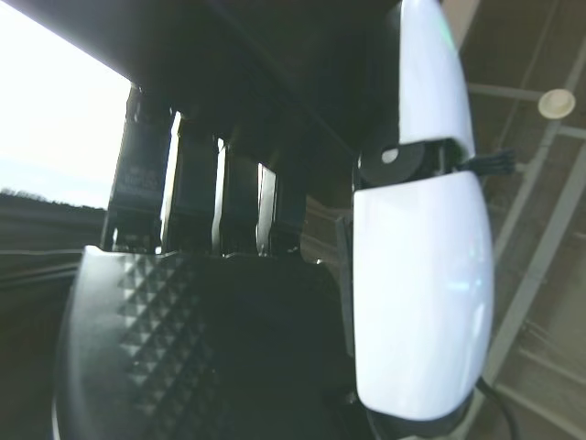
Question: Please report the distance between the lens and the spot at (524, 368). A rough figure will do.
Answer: Around 86 in.

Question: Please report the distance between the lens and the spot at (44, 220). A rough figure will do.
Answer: Around 17 in.

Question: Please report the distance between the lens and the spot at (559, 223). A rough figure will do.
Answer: Around 74 in.

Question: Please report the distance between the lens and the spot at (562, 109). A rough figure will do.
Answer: Around 63 in.

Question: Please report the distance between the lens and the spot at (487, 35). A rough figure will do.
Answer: Around 79 in.

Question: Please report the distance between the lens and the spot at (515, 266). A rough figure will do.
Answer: Around 81 in.

